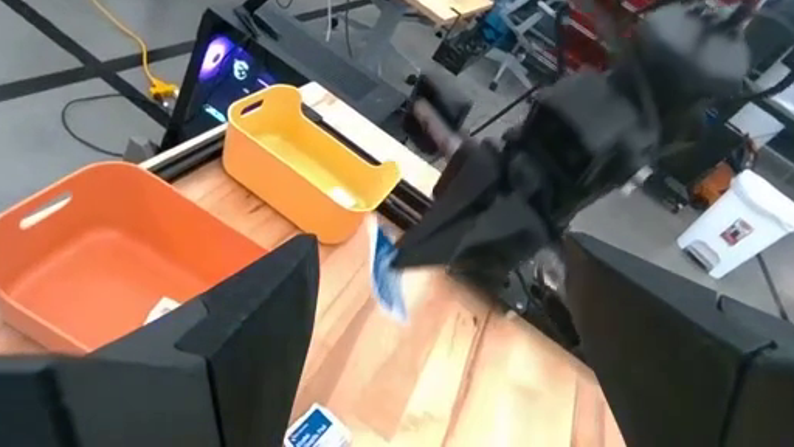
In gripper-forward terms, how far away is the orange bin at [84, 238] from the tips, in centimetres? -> 29.9 cm
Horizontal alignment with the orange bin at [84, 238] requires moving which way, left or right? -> left
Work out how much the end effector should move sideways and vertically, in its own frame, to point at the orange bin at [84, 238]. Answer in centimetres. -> 29.1 cm left and 15.1 cm down
